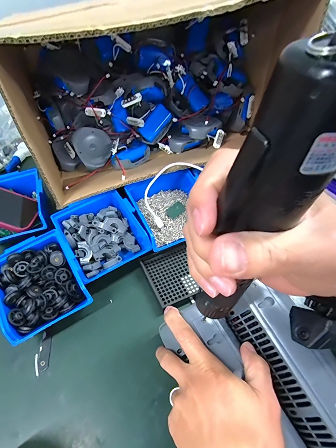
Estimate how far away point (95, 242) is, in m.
0.366
